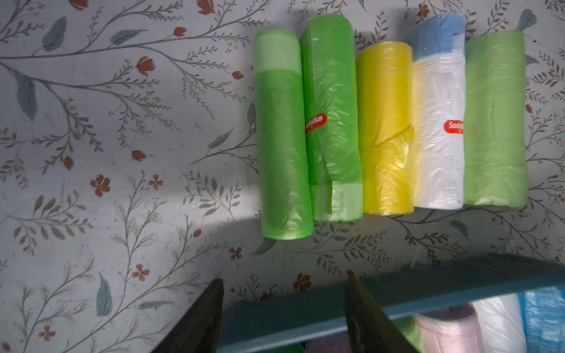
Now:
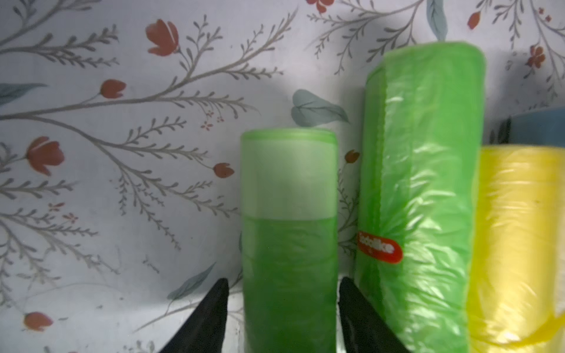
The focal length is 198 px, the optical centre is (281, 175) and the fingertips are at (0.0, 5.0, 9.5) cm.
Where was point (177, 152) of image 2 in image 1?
[212, 65]
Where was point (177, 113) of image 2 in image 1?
[213, 44]
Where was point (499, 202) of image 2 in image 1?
[378, 72]
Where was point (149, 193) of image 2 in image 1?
[197, 87]
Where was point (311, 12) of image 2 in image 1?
out of view
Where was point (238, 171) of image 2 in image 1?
[245, 75]
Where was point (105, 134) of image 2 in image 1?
[176, 55]
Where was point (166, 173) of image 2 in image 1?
[207, 76]
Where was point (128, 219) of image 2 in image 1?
[186, 100]
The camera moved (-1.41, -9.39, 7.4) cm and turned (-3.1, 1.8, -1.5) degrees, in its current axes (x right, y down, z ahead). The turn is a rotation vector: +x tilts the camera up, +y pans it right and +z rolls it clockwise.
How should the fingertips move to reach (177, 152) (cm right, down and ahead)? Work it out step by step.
In image 1: (212, 65)
Lens distortion: small, but non-square pixels can throw off triangulation
Estimated depth: about 9.7 cm
Right of the camera = (x - centre x) * depth / focal length = (177 - 281) * 9.7 / 198 = -5.1 cm
Down from the camera = (y - centre y) * depth / focal length = (152 - 175) * 9.7 / 198 = -1.1 cm
Offset = (right, down, depth) - fingertips = (-5.1, -1.1, 9.7) - (0.0, 5.0, 9.5) = (-5.1, -6.1, 0.2) cm
Would the fingertips close on that exact spot? no
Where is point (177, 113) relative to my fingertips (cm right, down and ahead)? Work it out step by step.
In image 1: (213, 44)
Lens distortion: small, but non-square pixels can throw off triangulation
Estimated depth: about 9.6 cm
Right of the camera: about -5.1 cm
Down from the camera: about -2.8 cm
Offset = (right, down, depth) - fingertips = (-5.1, -2.8, 9.6) - (0.0, 5.0, 9.5) = (-5.1, -7.8, 0.1) cm
Would the fingertips close on that exact spot? no
